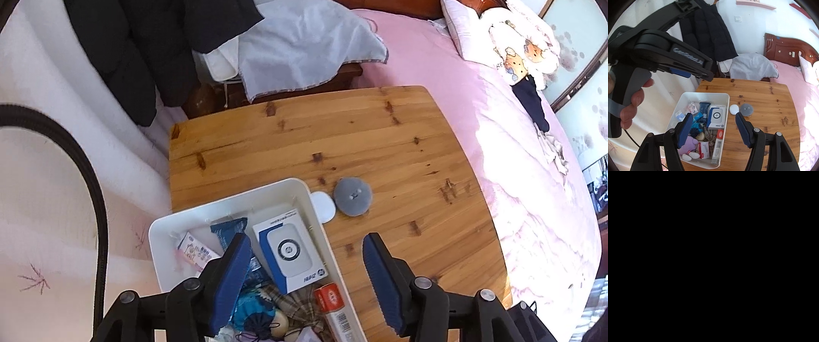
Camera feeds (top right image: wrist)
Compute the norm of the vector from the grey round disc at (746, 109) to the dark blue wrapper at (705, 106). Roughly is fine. 20 cm
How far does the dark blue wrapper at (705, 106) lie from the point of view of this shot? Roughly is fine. 40 cm
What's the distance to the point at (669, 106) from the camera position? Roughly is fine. 38 cm
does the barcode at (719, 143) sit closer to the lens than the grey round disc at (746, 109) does yes
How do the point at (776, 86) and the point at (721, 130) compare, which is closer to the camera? the point at (721, 130)
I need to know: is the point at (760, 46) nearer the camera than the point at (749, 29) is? no
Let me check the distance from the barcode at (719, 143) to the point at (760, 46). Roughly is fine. 123 cm
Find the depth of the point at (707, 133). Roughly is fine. 32 cm
